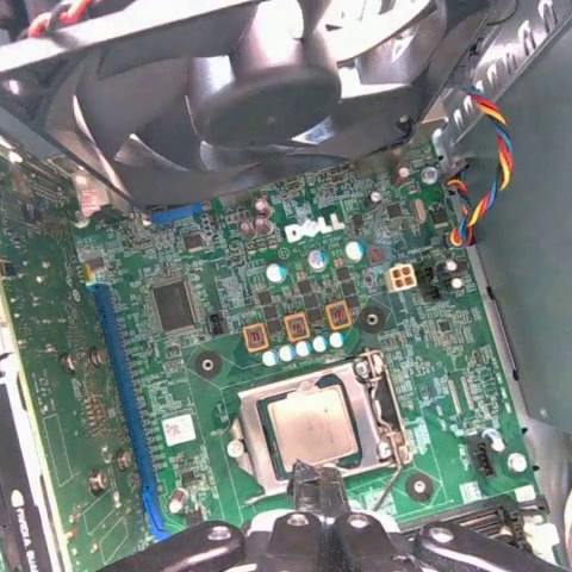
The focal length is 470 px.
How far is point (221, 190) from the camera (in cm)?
16.0
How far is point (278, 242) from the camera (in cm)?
21.3
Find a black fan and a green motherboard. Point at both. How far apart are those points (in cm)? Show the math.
Black fan: at (188, 101), depth ≈ 11.2 cm
Green motherboard: at (247, 292), depth ≈ 21.2 cm
Offset across the image ≈ 4.6 cm
Depth offset = 21.2 - 11.2 = 10.0 cm
Distance = √(offset across the image² + depth offset²) = √(4.6² + 10.0²) = 11.0 cm
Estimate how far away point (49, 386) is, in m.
0.15
